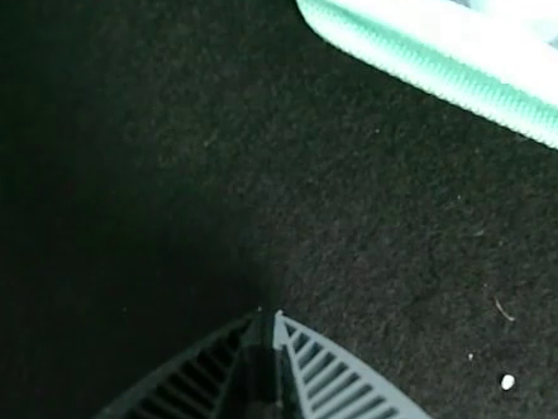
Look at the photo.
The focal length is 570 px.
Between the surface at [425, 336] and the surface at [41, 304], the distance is 4.2 in.
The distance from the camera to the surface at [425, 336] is 6.1 in.
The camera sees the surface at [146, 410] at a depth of 4.0 in.
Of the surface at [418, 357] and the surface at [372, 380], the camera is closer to the surface at [372, 380].
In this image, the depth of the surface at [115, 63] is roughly 6.8 in.
